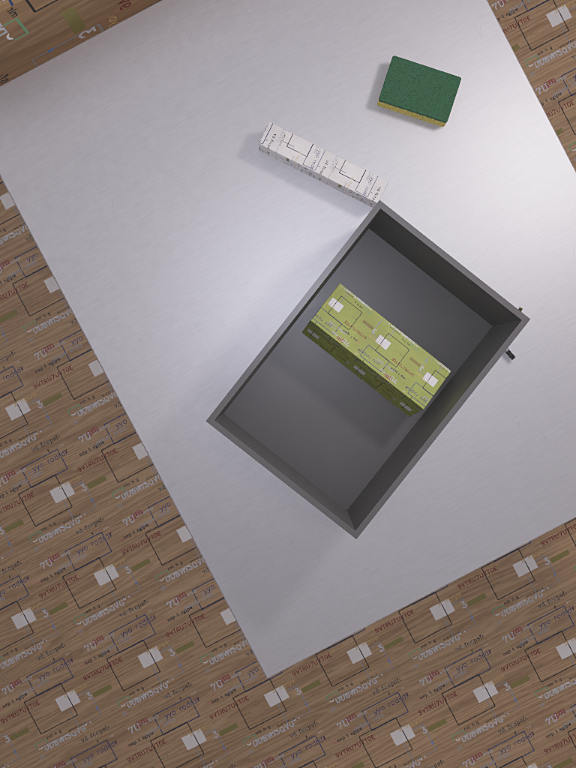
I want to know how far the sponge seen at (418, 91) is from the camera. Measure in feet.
4.2 feet
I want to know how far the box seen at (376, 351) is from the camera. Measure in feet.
4.1 feet
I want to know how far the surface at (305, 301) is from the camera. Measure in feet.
3.8 feet
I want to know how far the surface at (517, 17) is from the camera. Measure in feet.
6.5 feet
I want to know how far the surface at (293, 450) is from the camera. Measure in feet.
4.4 feet
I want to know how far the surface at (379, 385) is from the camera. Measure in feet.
4.2 feet
